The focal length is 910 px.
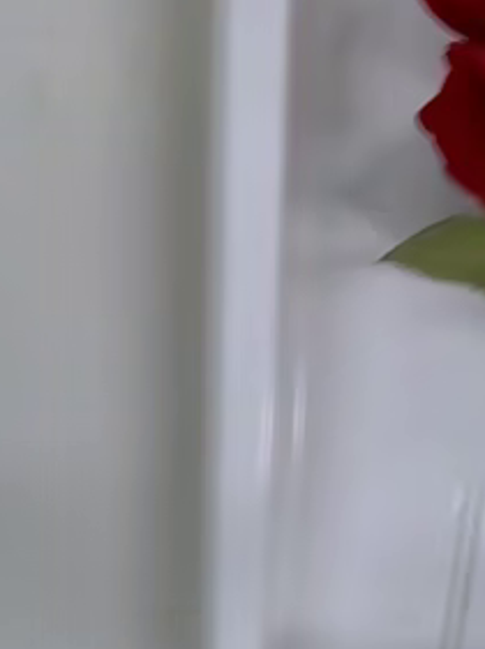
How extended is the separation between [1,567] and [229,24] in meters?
0.19

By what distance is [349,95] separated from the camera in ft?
0.72

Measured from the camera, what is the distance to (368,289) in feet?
0.78

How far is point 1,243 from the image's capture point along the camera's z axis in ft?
0.80

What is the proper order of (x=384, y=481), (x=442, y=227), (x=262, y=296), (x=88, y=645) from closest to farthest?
(x=262, y=296)
(x=442, y=227)
(x=384, y=481)
(x=88, y=645)

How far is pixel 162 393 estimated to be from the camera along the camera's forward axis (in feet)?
0.84

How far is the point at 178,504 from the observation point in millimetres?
271

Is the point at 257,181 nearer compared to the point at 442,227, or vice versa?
the point at 257,181

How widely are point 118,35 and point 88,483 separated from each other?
12.9 cm

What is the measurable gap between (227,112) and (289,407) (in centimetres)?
9.6

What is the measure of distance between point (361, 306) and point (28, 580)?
138mm

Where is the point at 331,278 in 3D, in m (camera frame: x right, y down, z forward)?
(0.023, -0.012, 0.239)

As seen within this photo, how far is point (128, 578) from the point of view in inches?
11.14

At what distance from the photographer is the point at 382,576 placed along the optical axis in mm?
272

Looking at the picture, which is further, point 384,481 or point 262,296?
point 384,481

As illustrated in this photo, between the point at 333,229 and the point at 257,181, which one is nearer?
the point at 257,181

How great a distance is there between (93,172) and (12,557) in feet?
0.41

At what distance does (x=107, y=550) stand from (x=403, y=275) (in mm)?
125

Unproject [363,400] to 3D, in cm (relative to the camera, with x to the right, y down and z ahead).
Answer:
(3.4, 2.1, 25.1)

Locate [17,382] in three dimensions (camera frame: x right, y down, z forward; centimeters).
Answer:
(-6.4, 1.6, 26.1)

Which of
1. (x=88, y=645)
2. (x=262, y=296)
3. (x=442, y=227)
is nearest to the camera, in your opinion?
(x=262, y=296)

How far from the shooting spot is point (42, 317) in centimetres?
25.2

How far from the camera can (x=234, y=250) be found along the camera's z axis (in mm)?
199
